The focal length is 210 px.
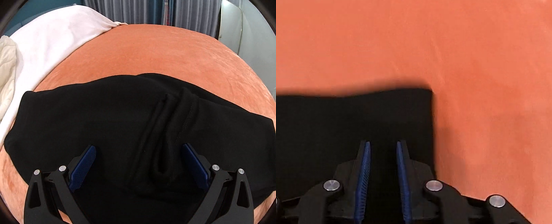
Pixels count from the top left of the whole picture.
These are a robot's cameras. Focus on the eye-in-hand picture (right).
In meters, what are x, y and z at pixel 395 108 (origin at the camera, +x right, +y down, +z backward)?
(-0.020, -0.004, -0.228)

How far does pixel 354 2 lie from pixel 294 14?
0.588ft

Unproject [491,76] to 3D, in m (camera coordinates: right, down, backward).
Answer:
(0.092, -0.039, -0.229)

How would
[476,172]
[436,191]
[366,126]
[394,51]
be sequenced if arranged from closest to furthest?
1. [436,191]
2. [476,172]
3. [366,126]
4. [394,51]

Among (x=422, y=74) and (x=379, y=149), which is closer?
(x=379, y=149)

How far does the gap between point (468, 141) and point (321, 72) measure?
0.710 feet

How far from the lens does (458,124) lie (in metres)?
0.205

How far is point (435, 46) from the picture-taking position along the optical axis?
0.268 metres

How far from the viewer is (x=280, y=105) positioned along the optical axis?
0.243m

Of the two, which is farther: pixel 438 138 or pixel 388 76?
pixel 388 76

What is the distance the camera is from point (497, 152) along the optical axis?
0.183m

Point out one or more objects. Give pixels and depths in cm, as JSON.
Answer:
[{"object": "pants", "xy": [304, 130], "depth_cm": 22.2}]

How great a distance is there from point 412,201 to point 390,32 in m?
0.265

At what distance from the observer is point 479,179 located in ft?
0.566

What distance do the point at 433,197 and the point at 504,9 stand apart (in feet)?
1.075

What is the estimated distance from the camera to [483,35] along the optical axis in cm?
26.8

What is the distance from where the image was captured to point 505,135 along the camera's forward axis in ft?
0.626

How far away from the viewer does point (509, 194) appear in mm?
161
